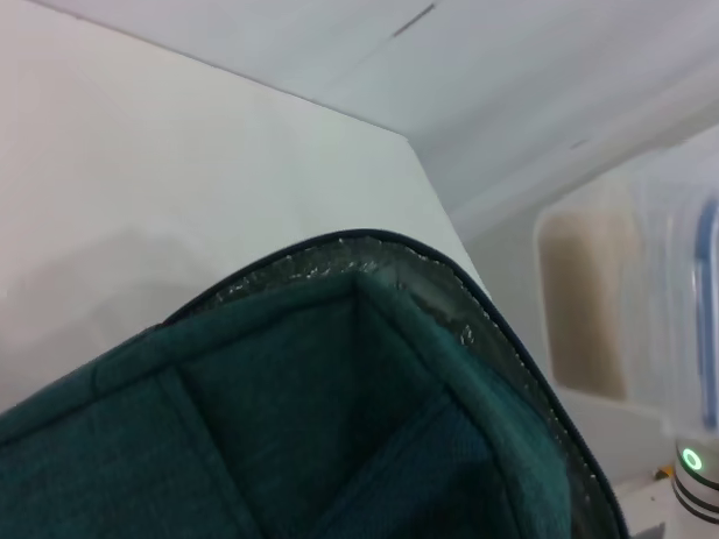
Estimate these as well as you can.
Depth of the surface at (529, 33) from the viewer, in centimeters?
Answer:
approximately 74.1 centimeters
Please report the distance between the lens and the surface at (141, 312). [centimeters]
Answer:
approximately 38.0 centimeters
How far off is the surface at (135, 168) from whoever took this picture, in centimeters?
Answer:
approximately 43.1 centimeters
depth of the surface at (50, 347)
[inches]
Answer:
approximately 12.7 inches
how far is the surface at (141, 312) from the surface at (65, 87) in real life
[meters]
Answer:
approximately 0.141 meters
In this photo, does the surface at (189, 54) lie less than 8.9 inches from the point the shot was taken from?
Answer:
no
